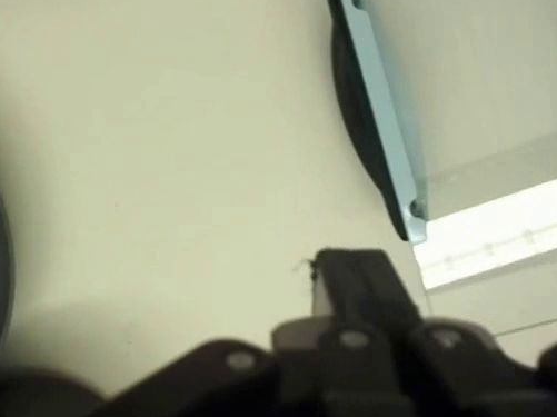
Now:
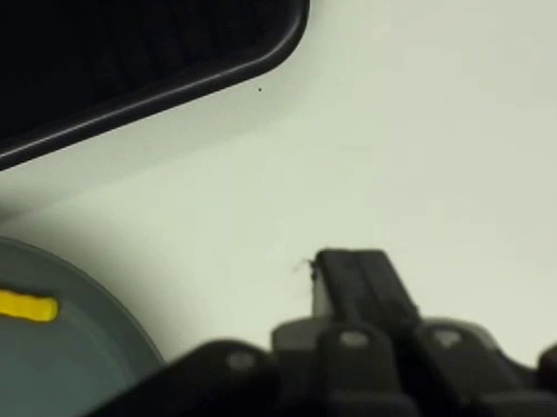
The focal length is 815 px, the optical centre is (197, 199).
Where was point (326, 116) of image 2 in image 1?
out of view
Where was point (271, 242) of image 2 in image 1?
[94, 30]
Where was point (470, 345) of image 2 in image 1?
on the gripper
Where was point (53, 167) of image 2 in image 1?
out of view
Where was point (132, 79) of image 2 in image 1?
out of view
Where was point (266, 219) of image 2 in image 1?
[87, 5]
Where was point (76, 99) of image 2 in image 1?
out of view
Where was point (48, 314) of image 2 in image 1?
out of view
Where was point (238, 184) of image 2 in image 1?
out of view
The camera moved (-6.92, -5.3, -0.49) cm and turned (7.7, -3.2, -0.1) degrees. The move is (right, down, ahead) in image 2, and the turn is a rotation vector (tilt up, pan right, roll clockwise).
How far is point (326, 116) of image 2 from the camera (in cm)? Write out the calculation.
In image 1: out of view, so can't triangulate
Depth by eye ≈ 42.5 cm
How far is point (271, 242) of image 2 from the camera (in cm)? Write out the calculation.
In image 1: (94, 30)
Lens distortion: small
Without the rotation = (94, 30) rotated by (-7.7, 3.2, 0.1) degrees = (142, 142)
Shift in x = 142 - 271 = -129 px
Pixels from centre = 142 - 197 = -55 px
Depth = (focal length · move right - pixels from centre · move ahead) / shift = (815 · (-6.92) - (-55) · (-0.49)) / (-129) = (-5639.8 - 26.95) / (-129) = -5666.75 / (-129) = 43.9 cm
